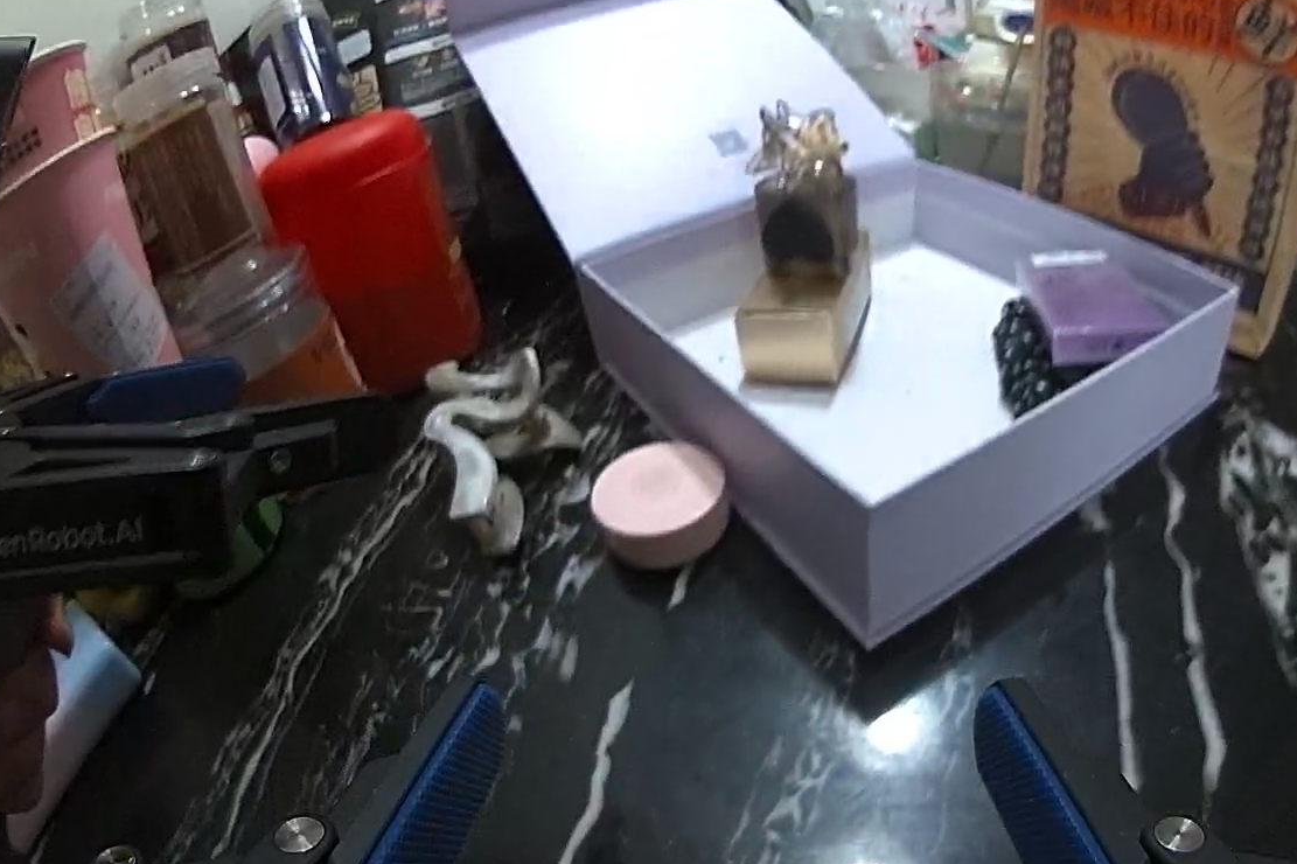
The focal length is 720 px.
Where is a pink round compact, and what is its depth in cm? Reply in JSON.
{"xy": [660, 503], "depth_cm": 25.3}
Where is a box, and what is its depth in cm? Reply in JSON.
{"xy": [621, 50], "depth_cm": 38.5}
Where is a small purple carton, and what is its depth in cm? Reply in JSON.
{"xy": [1094, 313], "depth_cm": 25.8}
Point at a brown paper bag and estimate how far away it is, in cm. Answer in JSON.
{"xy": [1185, 19], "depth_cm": 23.4}
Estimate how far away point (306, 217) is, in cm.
29.7
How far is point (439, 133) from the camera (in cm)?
40.8
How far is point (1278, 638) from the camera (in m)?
0.192
